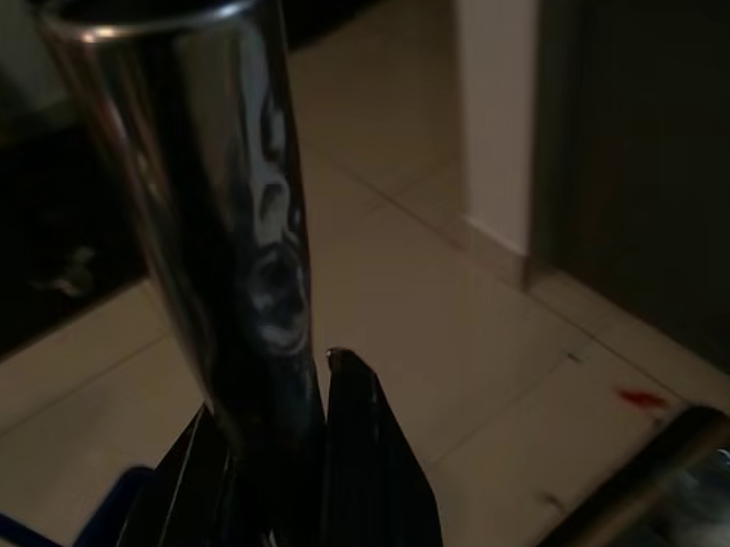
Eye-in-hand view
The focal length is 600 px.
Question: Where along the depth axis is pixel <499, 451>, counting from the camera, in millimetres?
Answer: Approx. 818 millimetres.

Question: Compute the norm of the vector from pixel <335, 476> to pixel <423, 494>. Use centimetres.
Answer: Approx. 1.1 centimetres.

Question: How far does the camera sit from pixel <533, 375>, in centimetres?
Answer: Approx. 89.0 centimetres.

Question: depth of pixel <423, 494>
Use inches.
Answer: Approx. 2.8 inches.

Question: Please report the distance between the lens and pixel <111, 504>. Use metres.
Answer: Approx. 0.607 metres.

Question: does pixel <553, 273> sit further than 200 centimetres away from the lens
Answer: No.

